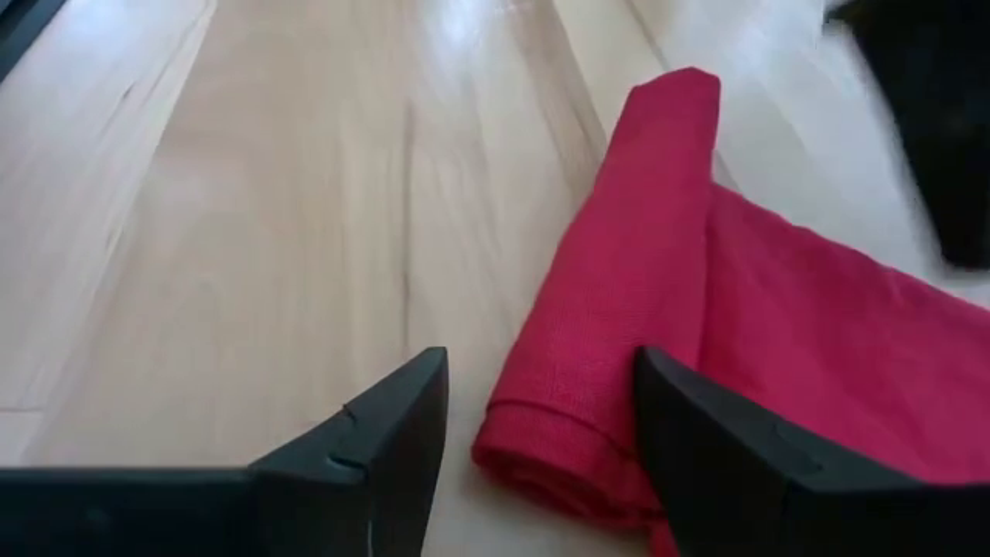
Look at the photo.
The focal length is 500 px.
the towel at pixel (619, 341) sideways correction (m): right by 0.015
